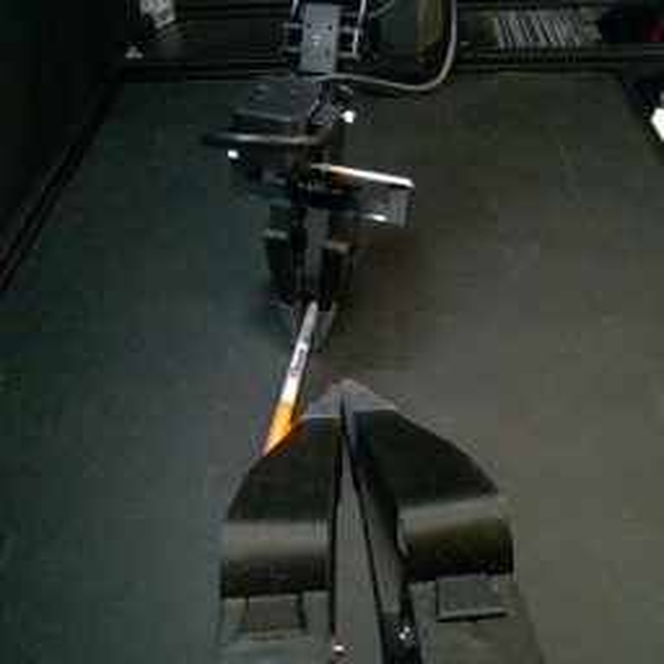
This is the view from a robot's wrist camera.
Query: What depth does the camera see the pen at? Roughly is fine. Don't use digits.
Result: Thirty-four centimetres
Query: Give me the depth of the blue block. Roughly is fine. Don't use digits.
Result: Not visible
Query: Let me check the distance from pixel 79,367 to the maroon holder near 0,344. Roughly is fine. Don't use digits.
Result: Not in view
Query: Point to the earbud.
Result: Not visible
